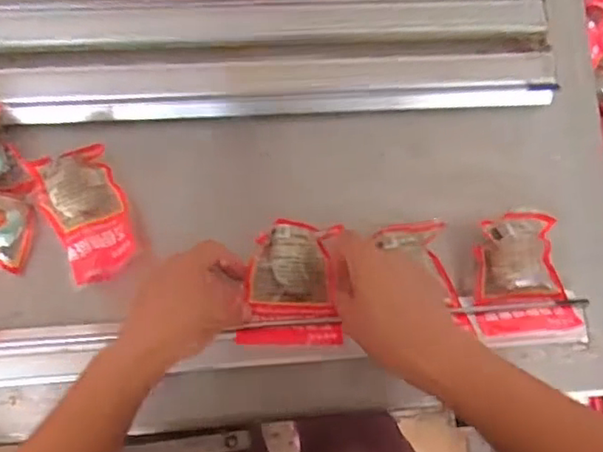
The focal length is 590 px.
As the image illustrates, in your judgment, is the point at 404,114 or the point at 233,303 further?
the point at 404,114

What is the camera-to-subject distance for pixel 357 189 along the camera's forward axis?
60.6 centimetres

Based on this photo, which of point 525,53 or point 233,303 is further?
point 525,53

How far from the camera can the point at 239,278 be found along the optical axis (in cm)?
51.8

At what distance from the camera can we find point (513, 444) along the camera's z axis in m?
0.351

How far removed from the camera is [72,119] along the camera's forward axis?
21.43 inches

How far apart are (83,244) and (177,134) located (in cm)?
15.1

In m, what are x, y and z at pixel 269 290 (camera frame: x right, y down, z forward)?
(-0.028, 0.057, 0.513)

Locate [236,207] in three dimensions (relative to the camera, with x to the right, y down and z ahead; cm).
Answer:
(-6.7, -1.9, 60.4)

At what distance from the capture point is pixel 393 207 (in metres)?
0.599

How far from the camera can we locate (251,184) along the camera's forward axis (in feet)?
1.997

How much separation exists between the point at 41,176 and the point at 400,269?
1.055 feet

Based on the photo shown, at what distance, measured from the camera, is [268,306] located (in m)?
0.508

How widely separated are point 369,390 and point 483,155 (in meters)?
0.268

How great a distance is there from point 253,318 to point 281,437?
0.897m

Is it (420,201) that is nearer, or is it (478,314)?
(478,314)

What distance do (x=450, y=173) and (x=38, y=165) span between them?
1.281 feet

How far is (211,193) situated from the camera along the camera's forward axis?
0.597 meters

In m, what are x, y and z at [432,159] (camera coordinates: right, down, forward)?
(0.132, -0.067, 0.588)

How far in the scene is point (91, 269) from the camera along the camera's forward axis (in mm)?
494

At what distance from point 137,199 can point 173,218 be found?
0.039 metres
